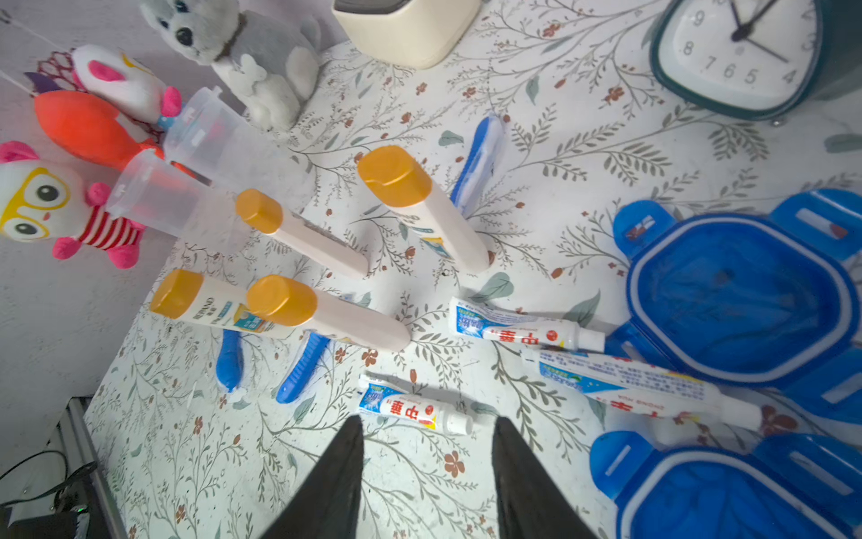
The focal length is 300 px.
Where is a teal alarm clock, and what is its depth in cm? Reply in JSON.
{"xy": [746, 57], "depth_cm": 16.4}
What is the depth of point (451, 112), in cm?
32.2
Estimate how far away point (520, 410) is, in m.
0.193
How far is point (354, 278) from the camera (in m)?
0.303
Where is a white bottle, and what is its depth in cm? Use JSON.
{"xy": [396, 178], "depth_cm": 14.6}
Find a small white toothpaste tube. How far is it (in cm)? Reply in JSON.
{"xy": [642, 388], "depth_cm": 15.5}
